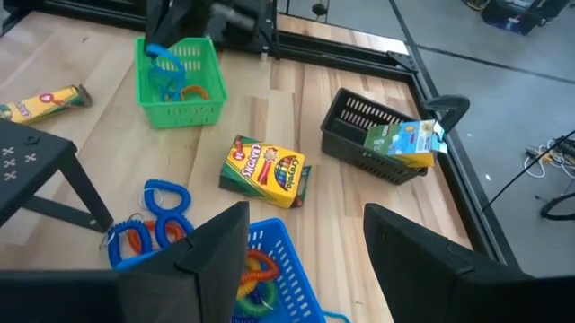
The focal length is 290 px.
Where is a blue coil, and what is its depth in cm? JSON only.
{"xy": [154, 184], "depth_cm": 34.4}
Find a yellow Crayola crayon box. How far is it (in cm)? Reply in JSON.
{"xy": [264, 173], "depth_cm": 36.6}
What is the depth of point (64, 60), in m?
0.451
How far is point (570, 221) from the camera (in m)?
1.655
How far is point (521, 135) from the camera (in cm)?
208.4
